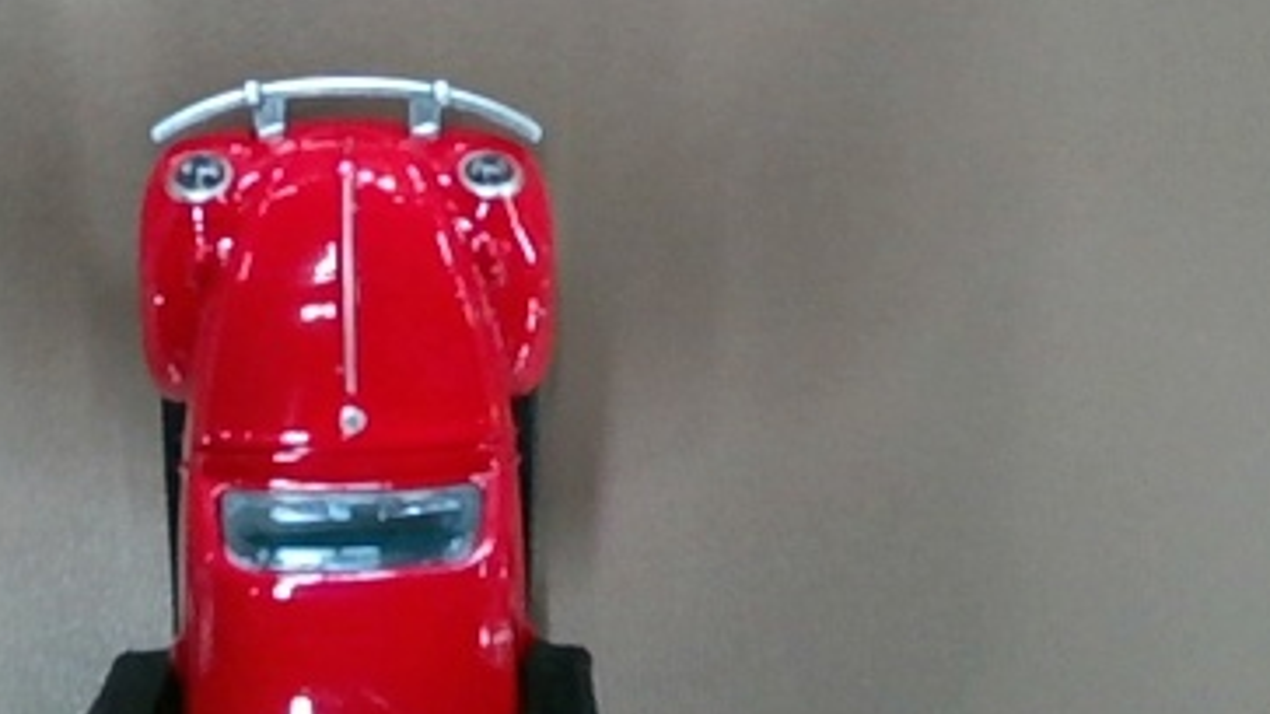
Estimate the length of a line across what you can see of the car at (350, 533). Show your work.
Actual span ≈ 3.7 cm
Endpoints: (173, 533), (526, 533)
Span in the image = 526 - 173 = 353 px
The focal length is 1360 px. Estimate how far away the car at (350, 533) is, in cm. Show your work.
Distance = focal length × actual span / span in the image = 1360 × 3.7 / 353 = 14.3 cm
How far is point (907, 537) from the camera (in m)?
0.183
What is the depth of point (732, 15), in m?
0.166
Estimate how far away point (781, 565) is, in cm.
18.2
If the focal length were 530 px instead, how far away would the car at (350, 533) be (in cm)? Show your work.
Distance = focal length × actual span / span in the image = 530 × 3.7 / 353 = 5.6 cm
